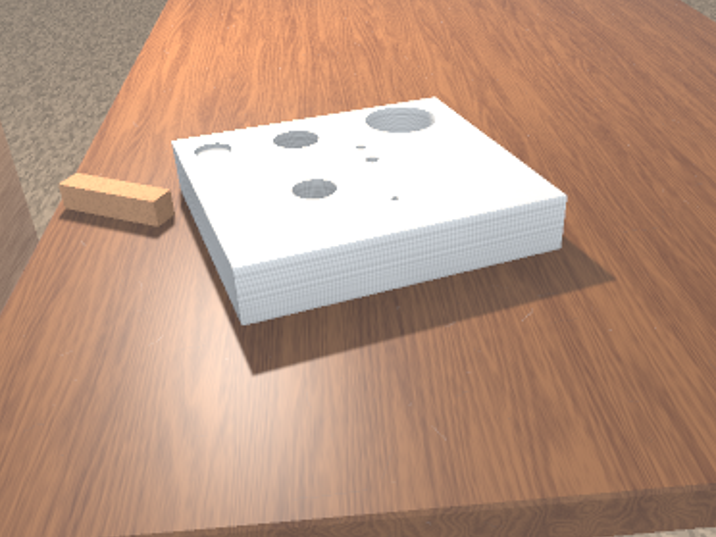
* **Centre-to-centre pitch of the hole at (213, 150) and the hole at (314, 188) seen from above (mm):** 101
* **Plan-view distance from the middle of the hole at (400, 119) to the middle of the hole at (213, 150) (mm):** 144
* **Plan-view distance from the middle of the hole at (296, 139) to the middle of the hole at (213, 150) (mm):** 60
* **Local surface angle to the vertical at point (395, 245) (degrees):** 0
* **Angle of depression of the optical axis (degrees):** 32
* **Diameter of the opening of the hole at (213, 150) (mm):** 26
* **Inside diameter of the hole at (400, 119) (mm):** 54
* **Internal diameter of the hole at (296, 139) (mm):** 34
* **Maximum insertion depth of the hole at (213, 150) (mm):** 4
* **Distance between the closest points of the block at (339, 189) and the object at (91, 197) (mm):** 11
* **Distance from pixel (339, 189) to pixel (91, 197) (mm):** 188
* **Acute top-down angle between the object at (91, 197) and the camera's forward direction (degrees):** 64
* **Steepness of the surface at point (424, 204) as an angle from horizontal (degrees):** 0
